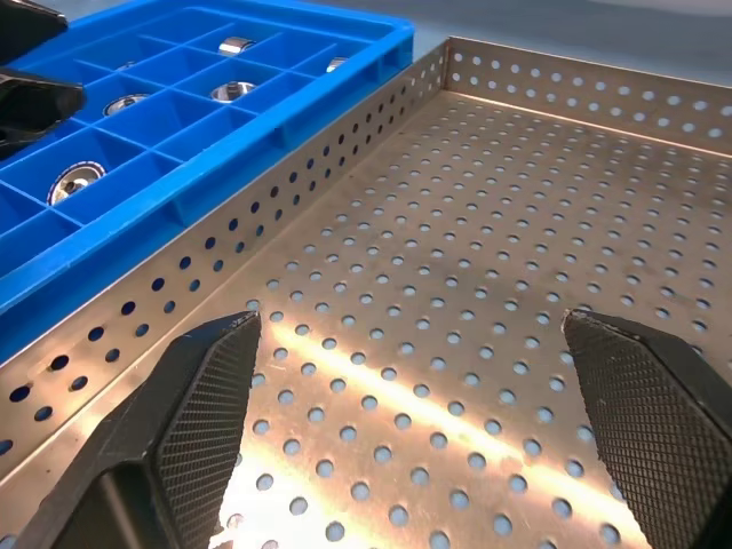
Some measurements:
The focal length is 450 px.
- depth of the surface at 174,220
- I'd say 0.215 metres.
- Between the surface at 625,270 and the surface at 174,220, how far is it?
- Somewhere around 0.239 metres.
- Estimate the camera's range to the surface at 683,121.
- 0.325 metres or so.
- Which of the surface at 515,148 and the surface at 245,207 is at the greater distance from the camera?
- The surface at 515,148 is deeper.
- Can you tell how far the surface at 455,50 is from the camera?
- 0.373 metres or so.
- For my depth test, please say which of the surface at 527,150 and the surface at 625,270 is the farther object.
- I'd go with the surface at 527,150.
